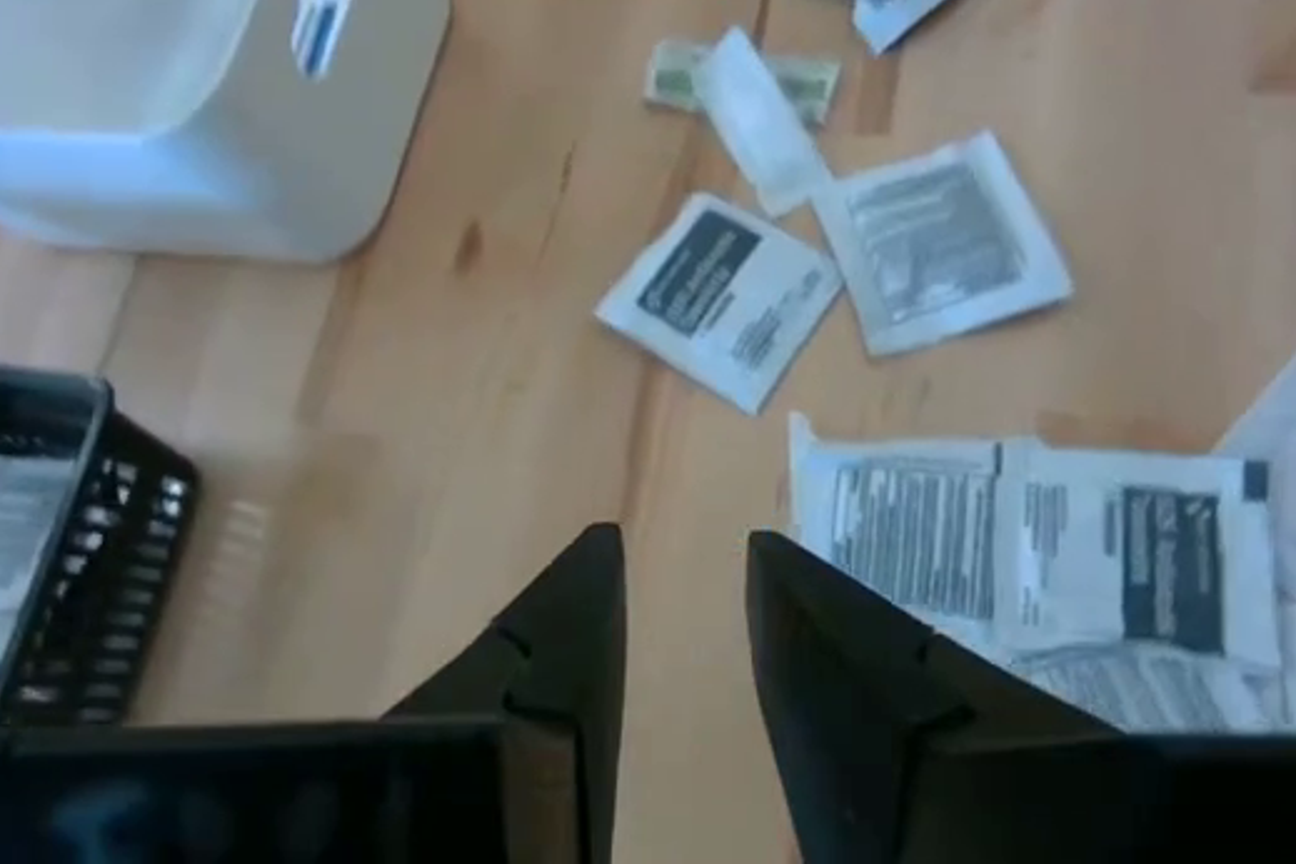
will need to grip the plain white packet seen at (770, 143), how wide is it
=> Around 2.3 cm across.
